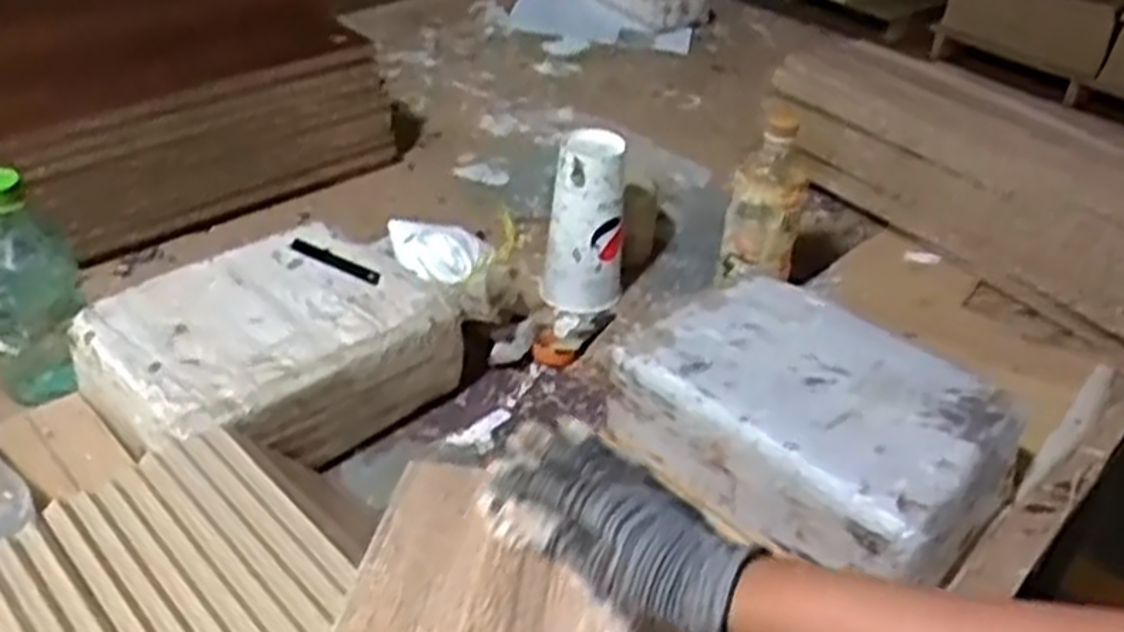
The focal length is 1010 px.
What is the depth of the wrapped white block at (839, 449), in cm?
79.9
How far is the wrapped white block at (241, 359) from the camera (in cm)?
85.3
